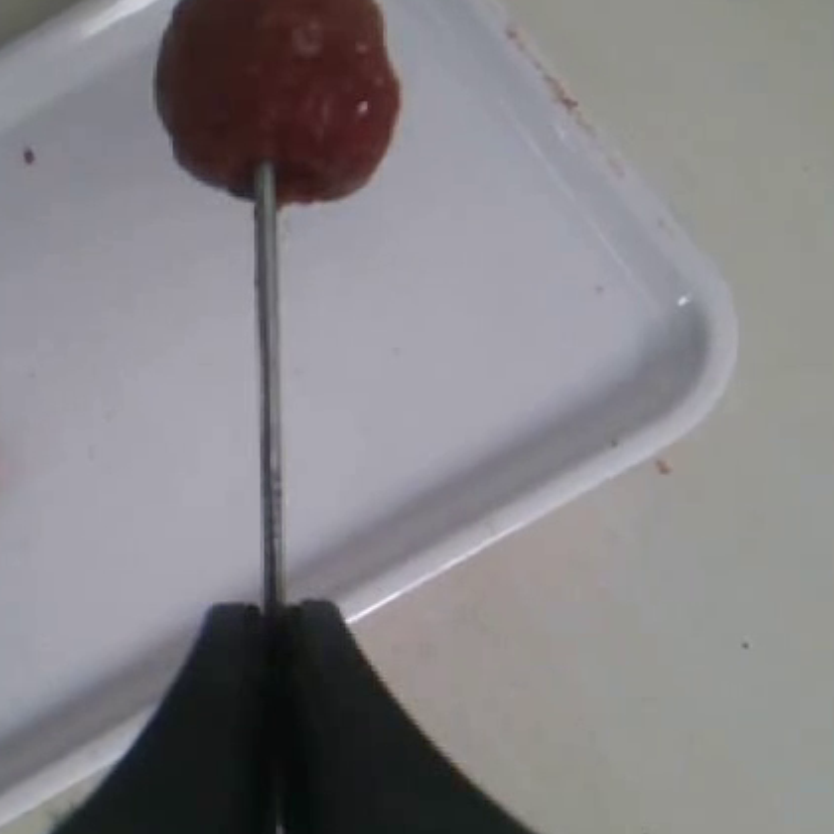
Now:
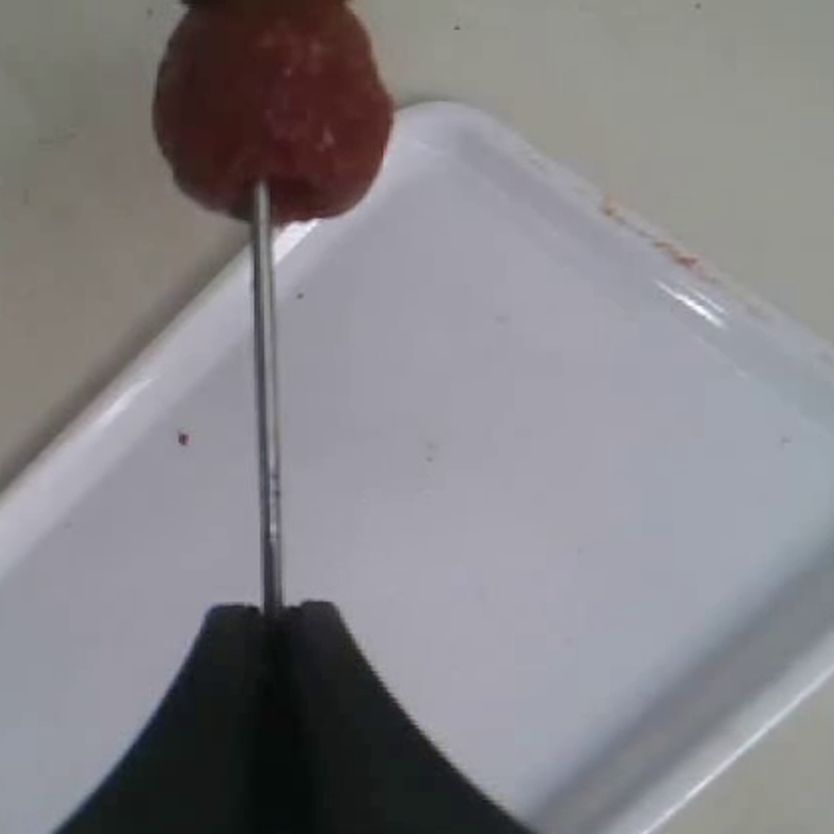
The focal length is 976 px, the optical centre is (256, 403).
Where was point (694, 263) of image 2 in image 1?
[574, 106]
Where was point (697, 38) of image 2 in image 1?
out of view
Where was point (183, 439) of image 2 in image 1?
[29, 157]
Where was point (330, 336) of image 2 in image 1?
hidden
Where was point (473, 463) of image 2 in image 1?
[321, 248]
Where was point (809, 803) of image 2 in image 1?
[533, 592]
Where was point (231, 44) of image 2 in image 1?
moved
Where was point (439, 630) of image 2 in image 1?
[252, 396]
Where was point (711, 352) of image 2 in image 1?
[563, 193]
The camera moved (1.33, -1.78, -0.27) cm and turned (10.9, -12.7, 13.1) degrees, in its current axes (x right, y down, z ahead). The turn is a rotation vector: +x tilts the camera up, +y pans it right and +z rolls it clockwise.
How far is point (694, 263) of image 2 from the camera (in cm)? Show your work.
Match in image 1: (574, 106)
Lens distortion: small
Corrected for the turn = (574, 106) rotated by (-10.9, 12.7, -13.1) degrees = (751, 189)
Parallax in y = 189 − 263 = -74 px
Pixels from centre = 189 − 403 = -214 px
Depth = (focal length × move down − pixels from centre × move ahead) ÷ parallax = (976 × (-1.78) − (-214) × (-0.27)) ÷ (-74) = (-1737.28 − 57.78) ÷ (-74) = -1795.06 ÷ (-74) = 24.3 cm
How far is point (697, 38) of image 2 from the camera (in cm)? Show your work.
Match in image 1: out of view, so can't triangulate
Depth ≈ 28.1 cm
